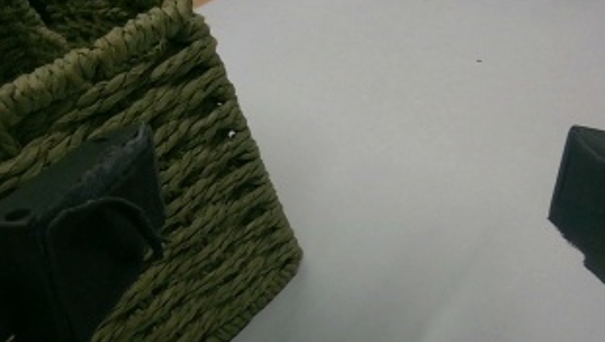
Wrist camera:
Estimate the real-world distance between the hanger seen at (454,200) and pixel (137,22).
Hanger not visible.
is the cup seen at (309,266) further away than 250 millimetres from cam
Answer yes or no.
Not found.
